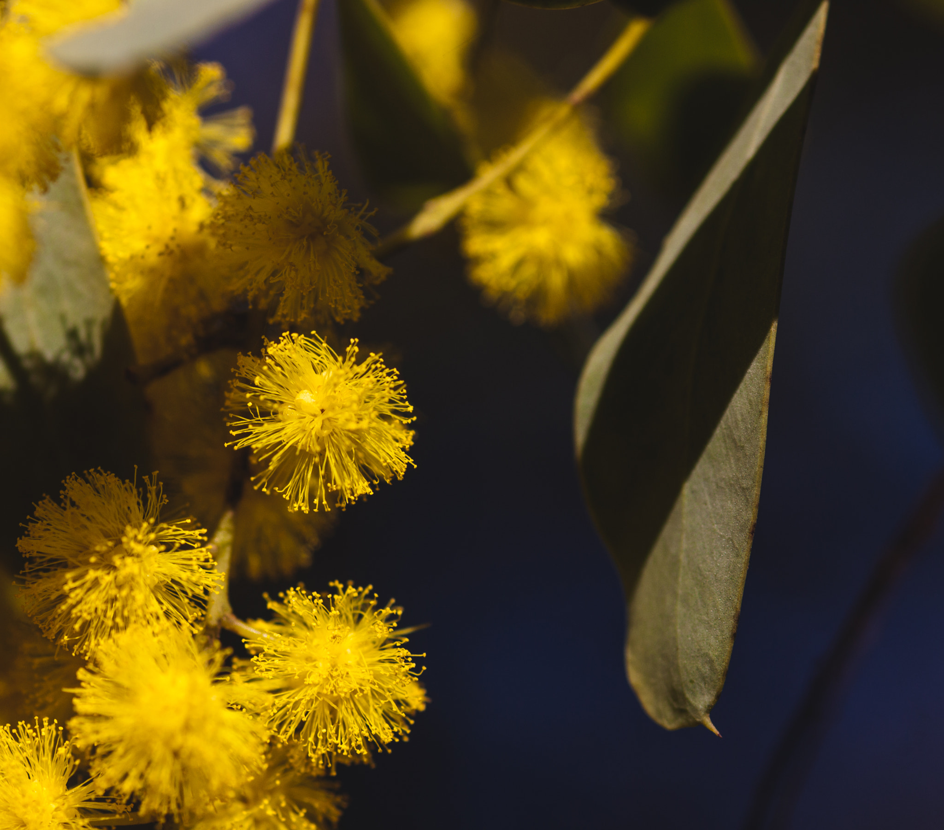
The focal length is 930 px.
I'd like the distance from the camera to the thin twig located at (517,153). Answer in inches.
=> Roughly 2.2 inches
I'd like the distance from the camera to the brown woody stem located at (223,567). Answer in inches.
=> Roughly 1.8 inches
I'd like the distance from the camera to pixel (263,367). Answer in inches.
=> Roughly 1.8 inches
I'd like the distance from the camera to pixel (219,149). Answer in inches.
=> Roughly 2.4 inches
